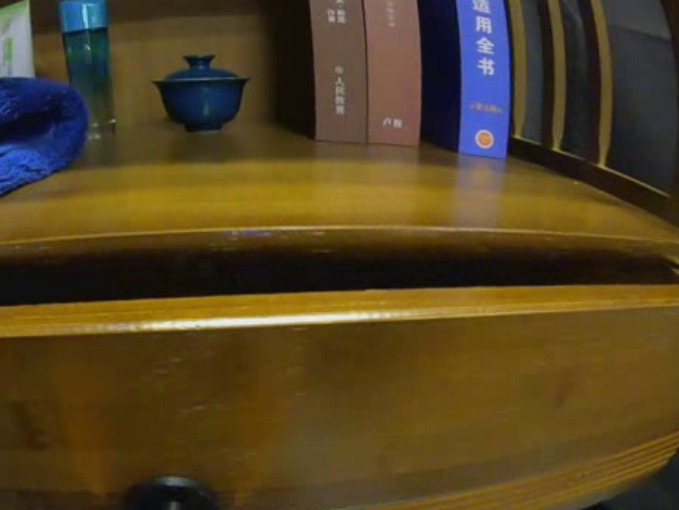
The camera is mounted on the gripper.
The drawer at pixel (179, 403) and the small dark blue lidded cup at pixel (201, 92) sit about twenty-nine centimetres from each other.
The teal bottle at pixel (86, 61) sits thirty-one centimetres from the camera.
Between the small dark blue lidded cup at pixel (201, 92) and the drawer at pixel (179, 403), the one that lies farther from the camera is the small dark blue lidded cup.
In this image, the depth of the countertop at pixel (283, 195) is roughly eighteen centimetres.
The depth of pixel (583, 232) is seventeen centimetres.
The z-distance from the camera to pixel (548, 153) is thirty-three centimetres.
